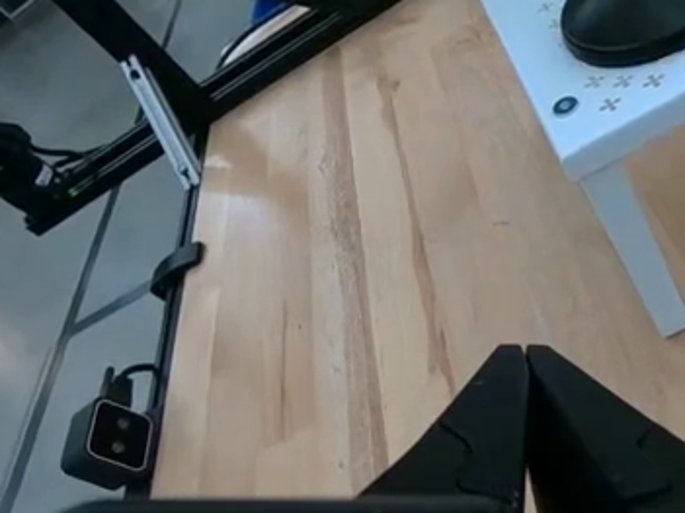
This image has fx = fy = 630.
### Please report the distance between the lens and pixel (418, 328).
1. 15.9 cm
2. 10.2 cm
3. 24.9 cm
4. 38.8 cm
4.

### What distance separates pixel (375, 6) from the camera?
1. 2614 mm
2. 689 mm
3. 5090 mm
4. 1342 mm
2.

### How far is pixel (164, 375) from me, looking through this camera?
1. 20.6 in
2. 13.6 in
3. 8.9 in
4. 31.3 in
1.

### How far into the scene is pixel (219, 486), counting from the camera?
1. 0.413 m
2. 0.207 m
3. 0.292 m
1.

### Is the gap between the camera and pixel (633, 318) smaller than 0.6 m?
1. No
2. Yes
2.

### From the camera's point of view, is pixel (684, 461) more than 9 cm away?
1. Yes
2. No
2.

